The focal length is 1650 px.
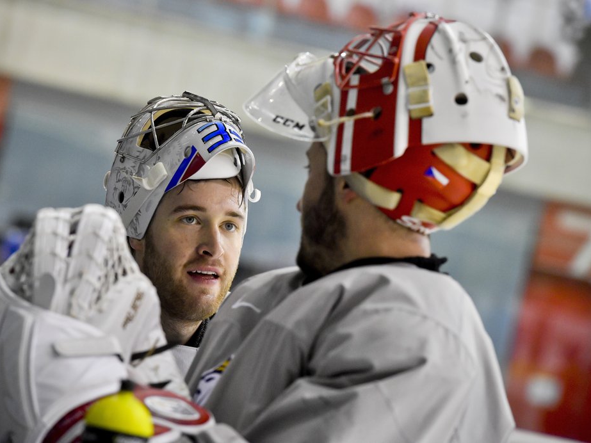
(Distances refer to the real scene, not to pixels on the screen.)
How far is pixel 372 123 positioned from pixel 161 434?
0.67 meters

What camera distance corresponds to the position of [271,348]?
8.78ft

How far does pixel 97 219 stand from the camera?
262 centimetres

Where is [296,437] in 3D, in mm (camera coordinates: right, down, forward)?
(1, 325, 2482)

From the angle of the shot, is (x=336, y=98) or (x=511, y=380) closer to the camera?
(x=336, y=98)

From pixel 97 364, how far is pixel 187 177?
83.4 inches

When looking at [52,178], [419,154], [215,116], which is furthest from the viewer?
[52,178]

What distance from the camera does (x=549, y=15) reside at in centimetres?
1969

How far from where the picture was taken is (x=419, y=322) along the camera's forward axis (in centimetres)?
255

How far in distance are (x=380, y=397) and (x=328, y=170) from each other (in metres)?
0.56

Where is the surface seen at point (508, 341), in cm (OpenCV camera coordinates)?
(231, 130, 1793)

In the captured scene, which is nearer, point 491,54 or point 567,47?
point 491,54

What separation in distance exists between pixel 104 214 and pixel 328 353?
17.0 inches

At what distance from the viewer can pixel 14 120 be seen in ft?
56.8

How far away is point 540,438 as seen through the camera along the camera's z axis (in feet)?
20.4

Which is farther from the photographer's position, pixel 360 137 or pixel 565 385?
pixel 565 385

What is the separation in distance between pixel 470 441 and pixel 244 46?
51.9 ft

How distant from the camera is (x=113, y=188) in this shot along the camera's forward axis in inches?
192

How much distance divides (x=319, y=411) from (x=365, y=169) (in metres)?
0.46

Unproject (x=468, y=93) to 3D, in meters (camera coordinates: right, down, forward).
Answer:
(0.28, -0.21, 2.70)

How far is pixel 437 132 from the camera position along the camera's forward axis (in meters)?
2.67

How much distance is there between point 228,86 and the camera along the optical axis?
1822 centimetres

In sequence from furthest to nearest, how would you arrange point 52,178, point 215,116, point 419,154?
point 52,178 > point 215,116 > point 419,154
